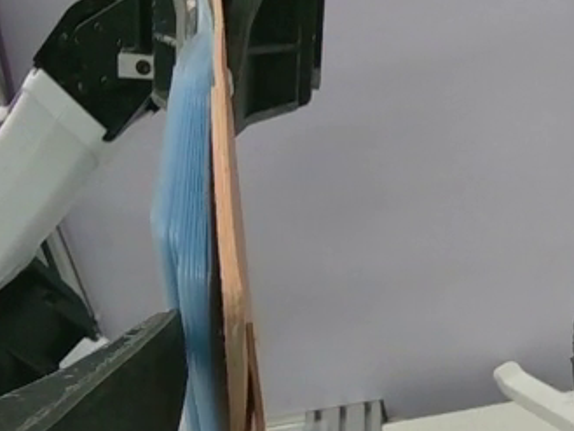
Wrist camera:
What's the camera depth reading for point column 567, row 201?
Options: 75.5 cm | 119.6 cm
75.5 cm
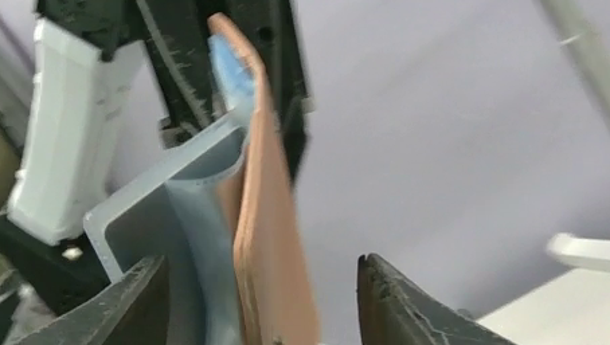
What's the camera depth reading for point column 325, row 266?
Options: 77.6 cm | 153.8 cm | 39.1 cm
77.6 cm
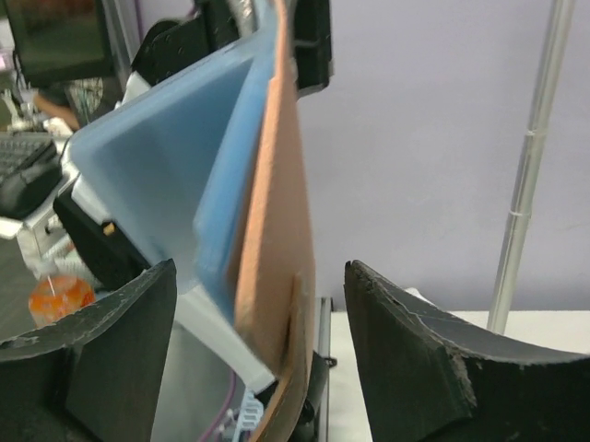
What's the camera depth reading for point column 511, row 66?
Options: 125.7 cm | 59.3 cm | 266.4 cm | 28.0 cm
59.3 cm
